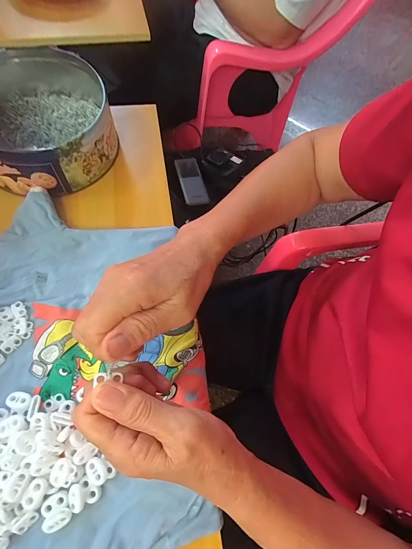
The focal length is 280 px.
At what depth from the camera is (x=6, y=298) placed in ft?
0.98

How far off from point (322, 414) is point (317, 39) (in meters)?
0.72

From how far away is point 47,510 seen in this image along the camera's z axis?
22.0 cm

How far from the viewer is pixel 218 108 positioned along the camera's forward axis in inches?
30.00

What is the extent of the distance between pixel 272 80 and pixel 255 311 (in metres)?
0.59

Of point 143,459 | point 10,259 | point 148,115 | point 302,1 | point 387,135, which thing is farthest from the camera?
point 302,1

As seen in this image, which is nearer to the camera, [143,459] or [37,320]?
[143,459]

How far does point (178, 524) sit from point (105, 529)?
2.40 inches

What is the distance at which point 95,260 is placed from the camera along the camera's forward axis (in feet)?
1.08

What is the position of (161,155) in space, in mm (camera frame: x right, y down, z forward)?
(-66, -172, 413)

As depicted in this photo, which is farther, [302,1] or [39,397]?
[302,1]

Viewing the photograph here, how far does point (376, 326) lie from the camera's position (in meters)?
0.24

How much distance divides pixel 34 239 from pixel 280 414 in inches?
15.31

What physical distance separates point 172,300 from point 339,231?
13.39 inches

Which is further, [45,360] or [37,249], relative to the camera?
[37,249]

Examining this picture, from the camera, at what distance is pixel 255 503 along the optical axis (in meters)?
0.19

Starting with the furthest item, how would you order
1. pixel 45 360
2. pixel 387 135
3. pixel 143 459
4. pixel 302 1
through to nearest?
pixel 302 1, pixel 45 360, pixel 387 135, pixel 143 459

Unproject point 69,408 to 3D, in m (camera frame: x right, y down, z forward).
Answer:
(-0.131, 0.129, 0.256)

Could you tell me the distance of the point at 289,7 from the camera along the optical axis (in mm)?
589

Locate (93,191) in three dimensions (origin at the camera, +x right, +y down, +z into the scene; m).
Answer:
(-0.153, -0.111, 0.376)

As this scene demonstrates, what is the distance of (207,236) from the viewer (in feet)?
0.79

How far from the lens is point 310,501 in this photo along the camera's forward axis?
22.4cm

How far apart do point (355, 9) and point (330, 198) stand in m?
0.53
